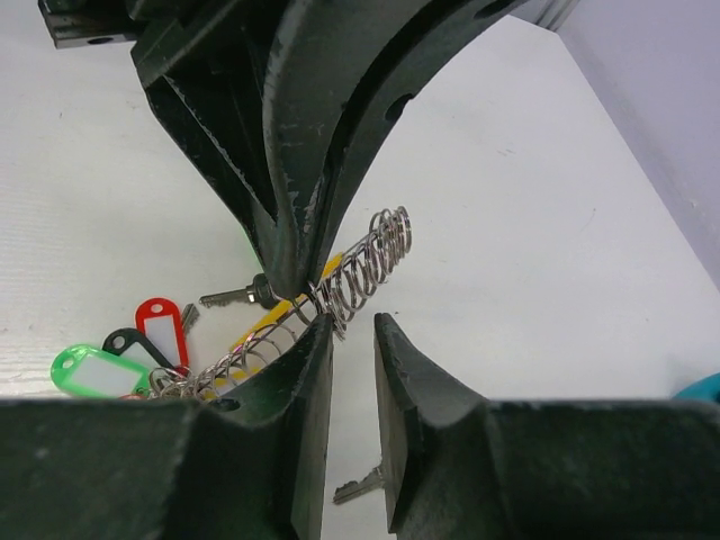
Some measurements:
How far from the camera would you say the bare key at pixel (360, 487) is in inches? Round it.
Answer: 9
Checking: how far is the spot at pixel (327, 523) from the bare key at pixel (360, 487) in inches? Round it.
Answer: 1
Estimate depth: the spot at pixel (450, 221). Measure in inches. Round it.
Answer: 15
